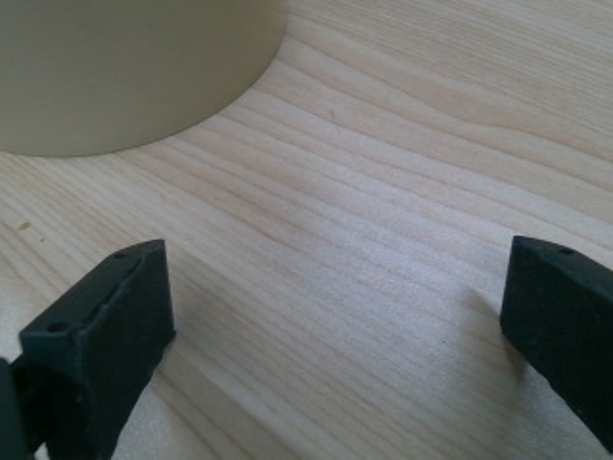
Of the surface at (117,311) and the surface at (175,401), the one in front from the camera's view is the surface at (117,311).
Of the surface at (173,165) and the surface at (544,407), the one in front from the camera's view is the surface at (544,407).
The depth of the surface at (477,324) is 10.1 centimeters.
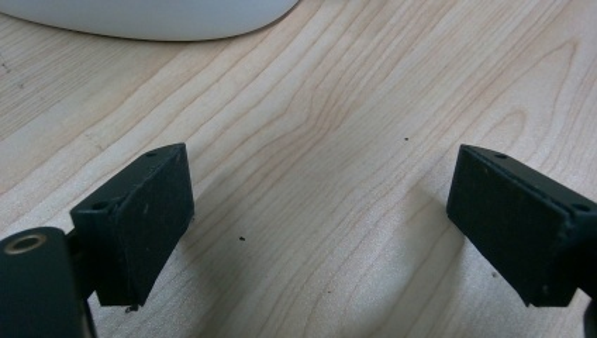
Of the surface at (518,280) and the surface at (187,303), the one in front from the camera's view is the surface at (518,280).
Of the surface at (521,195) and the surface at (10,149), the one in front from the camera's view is the surface at (521,195).
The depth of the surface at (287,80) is 12.2 centimeters.
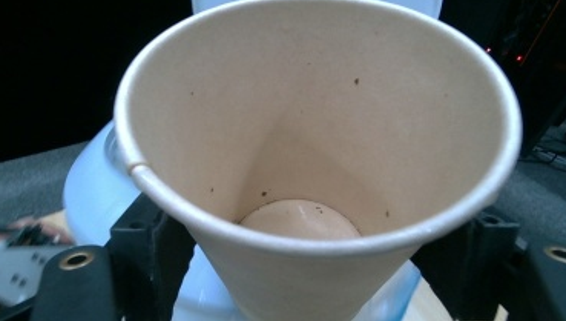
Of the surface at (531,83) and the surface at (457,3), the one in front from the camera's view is the surface at (457,3).
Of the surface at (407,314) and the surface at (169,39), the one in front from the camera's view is the surface at (169,39).
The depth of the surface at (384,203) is 11.7 centimeters.
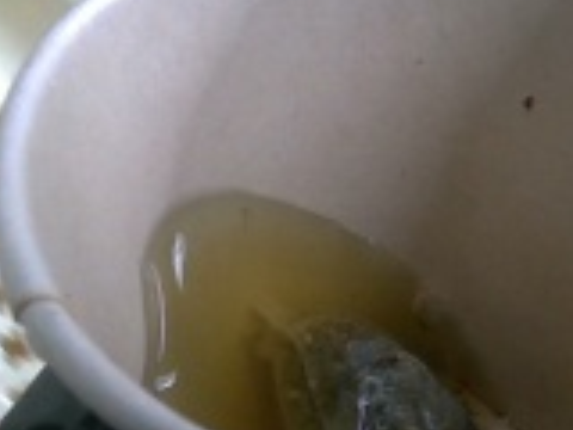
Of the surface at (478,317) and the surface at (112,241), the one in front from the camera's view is the surface at (112,241).
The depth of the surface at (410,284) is 13.7 centimeters.
